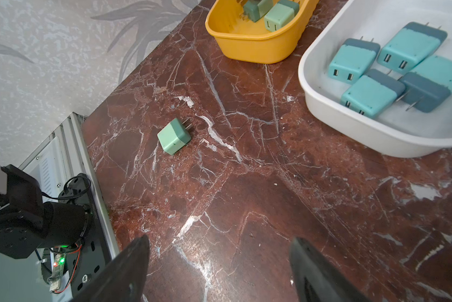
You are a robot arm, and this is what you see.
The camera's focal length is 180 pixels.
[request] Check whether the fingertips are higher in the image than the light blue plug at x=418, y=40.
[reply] no
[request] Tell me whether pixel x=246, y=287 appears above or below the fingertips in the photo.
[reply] below
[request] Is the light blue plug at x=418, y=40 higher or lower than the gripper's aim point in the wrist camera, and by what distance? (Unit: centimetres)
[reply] 9.2 up
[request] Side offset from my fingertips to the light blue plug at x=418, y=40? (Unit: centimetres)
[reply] 23.0 to the right
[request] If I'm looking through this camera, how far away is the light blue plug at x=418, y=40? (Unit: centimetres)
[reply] 21.0
